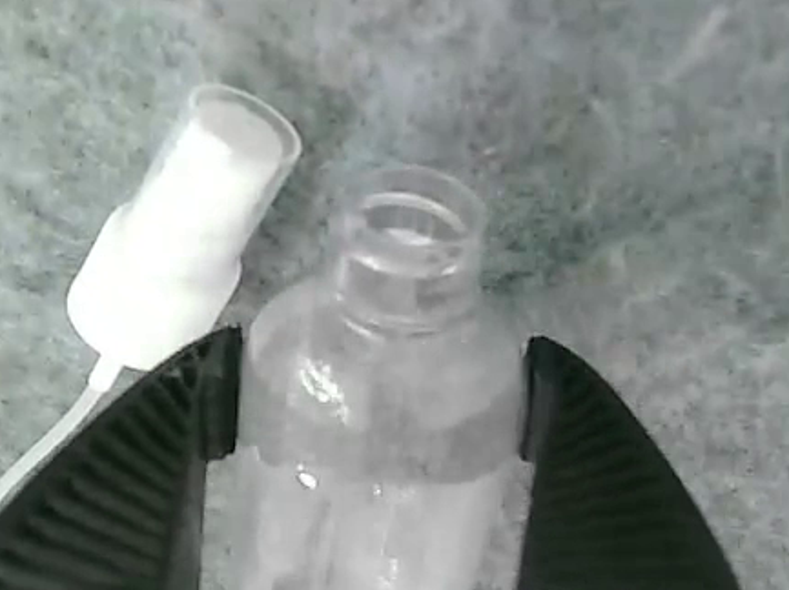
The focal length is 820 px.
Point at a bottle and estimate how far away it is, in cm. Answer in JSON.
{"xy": [383, 392], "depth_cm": 11.8}
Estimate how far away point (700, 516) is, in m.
0.092
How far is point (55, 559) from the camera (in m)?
0.085
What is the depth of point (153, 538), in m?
0.090
